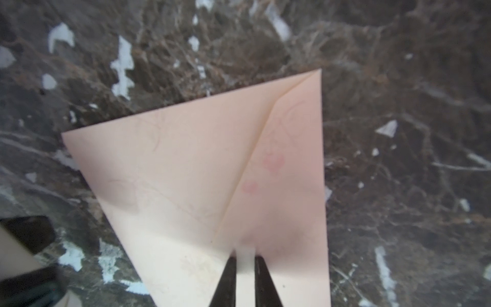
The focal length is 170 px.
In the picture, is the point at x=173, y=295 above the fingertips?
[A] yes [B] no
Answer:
B
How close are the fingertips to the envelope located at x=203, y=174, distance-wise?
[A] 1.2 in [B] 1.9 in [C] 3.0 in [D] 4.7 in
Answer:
B
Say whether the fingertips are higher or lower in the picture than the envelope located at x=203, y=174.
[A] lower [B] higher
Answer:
A
